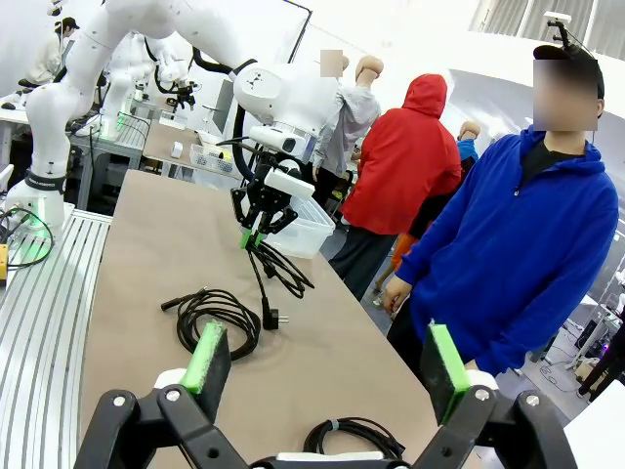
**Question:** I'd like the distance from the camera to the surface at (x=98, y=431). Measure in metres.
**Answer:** 0.083 m

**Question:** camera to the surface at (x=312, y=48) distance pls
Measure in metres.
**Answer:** 3.884 m

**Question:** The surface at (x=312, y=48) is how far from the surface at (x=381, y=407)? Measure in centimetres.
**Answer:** 428.2 cm

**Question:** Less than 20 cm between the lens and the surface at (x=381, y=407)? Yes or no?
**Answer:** no

